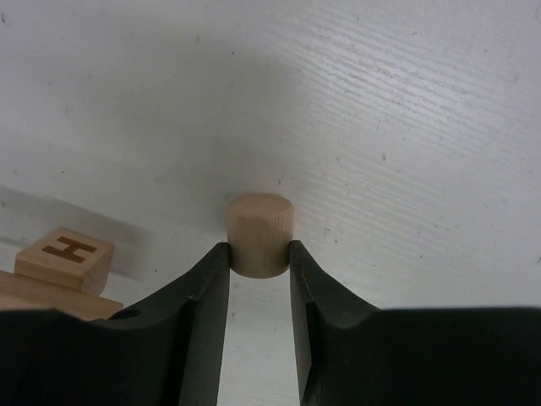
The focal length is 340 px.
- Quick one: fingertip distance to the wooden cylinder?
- 1.6 cm
